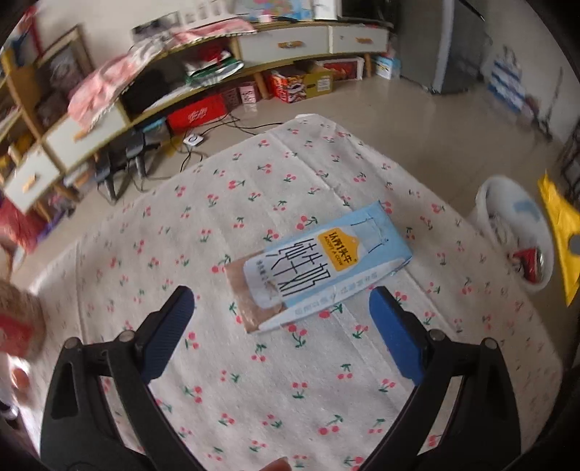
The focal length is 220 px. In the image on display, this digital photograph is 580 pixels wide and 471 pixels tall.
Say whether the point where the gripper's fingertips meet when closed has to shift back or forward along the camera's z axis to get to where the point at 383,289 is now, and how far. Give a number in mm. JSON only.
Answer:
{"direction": "back", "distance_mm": 28}

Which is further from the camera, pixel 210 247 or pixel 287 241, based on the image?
pixel 210 247

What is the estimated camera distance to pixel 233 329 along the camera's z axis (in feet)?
0.504

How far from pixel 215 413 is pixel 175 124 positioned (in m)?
1.058

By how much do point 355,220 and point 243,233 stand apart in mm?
98

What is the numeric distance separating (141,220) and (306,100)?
1.004 m

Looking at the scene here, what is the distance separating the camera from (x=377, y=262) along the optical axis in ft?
0.435

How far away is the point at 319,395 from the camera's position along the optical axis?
122 mm

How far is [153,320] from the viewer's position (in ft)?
0.246

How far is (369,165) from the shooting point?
0.238 meters

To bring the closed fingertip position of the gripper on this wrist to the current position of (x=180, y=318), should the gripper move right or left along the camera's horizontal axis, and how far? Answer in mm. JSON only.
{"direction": "left", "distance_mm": 47}

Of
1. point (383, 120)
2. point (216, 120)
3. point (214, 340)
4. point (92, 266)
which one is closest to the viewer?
point (214, 340)

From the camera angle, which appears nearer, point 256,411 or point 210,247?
point 256,411

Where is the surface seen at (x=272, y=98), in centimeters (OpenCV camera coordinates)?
(-4.2, -66.1, 100.2)

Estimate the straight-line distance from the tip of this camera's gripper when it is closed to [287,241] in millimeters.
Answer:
31

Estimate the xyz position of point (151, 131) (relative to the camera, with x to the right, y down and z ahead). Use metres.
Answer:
(-0.570, -0.426, 0.797)

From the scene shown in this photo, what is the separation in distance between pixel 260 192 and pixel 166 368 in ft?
0.606

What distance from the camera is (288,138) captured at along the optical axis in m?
0.263

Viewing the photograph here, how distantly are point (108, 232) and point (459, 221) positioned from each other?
40.9 cm

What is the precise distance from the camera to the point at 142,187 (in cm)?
73.6

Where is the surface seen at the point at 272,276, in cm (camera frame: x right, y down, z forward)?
(-0.5, 3.0, 13.5)

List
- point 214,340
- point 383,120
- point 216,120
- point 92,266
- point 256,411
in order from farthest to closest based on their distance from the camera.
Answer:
point 216,120 → point 383,120 → point 92,266 → point 214,340 → point 256,411

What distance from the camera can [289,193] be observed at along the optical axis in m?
0.215

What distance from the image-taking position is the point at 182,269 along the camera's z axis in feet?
0.604

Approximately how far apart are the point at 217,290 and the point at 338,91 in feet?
3.948

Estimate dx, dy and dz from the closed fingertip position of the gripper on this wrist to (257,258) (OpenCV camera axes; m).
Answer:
(-0.015, -0.015, 0.013)

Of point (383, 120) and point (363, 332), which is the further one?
point (383, 120)
